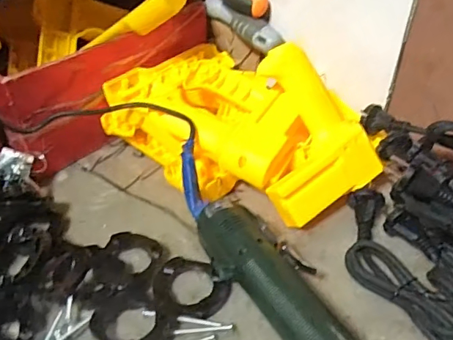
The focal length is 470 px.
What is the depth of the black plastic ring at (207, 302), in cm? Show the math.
Endpoints: (152, 287), (231, 287)
Physical size ≈ 6.4 cm
Size in the image = 231 − 152 = 79 px
Depth = focal length × physical size / size in the image = 470 × 6.4 / 79 = 38.1 cm
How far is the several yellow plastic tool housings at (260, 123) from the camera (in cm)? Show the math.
Endpoints: (107, 134), (384, 136)
Physical size ≈ 27.8 cm
Size in the image = √((384 − 107)² + (136 − 134)²) = 277 px
Depth = focal length × physical size / size in the image = 470 × 27.8 / 277 = 47.2 cm
